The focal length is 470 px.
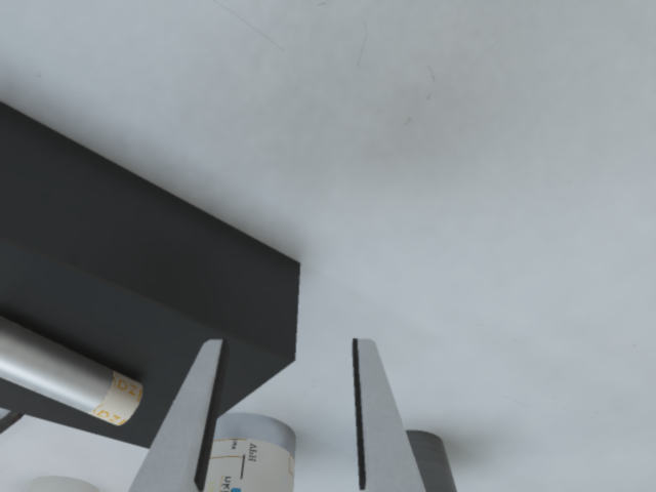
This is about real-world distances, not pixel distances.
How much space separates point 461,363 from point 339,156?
13.8 cm

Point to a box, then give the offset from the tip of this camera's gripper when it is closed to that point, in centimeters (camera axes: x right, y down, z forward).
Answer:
(131, 280), offset (-4.5, -1.6, 0.8)

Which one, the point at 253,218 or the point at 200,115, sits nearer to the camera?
the point at 200,115

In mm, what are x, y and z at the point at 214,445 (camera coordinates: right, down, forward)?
(-63, 111, 259)

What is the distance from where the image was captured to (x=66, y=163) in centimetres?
14.0

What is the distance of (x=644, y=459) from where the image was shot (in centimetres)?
32.0

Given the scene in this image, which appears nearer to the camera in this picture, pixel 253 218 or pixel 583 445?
pixel 253 218

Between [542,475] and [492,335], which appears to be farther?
[542,475]

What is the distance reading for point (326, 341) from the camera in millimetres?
223

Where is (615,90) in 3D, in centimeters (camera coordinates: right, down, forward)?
(8.4, -4.6, 13.7)

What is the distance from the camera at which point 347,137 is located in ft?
0.485

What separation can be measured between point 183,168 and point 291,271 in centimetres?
5.4

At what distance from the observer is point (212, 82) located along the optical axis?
135mm

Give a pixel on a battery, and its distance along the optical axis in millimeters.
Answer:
(66, 374), 137 millimeters

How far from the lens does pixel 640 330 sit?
0.716ft

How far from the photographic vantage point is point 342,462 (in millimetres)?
321

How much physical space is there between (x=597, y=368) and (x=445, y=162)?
0.160 meters

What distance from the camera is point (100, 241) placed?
13.2 cm

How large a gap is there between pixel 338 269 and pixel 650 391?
0.198 meters
